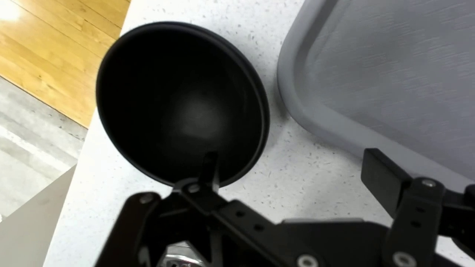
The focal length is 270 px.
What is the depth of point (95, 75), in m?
1.267
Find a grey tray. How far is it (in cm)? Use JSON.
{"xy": [376, 66], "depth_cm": 19.7}
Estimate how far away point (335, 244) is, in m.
0.083
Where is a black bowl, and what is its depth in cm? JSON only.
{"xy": [183, 105], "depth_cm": 23.2}
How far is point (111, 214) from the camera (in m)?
0.339
